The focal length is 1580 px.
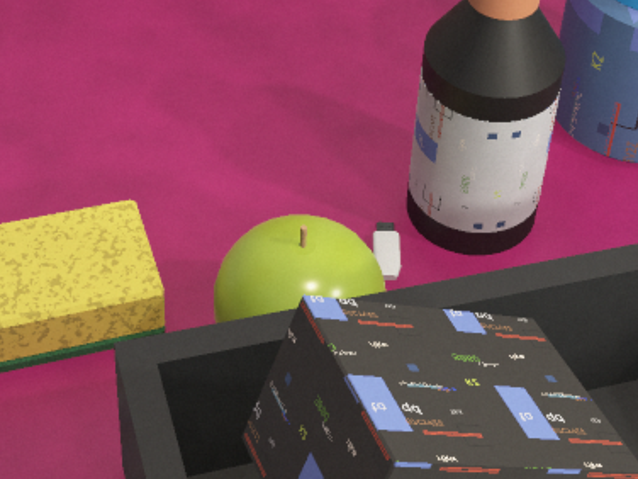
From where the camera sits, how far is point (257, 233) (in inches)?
24.89

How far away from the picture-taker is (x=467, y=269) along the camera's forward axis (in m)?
0.704

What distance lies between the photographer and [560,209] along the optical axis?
0.732 meters

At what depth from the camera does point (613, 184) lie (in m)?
0.745

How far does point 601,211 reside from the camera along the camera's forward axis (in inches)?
28.83

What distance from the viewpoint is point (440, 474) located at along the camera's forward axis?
1.493ft

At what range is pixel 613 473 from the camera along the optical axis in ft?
1.584

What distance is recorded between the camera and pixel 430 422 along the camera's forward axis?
0.469m
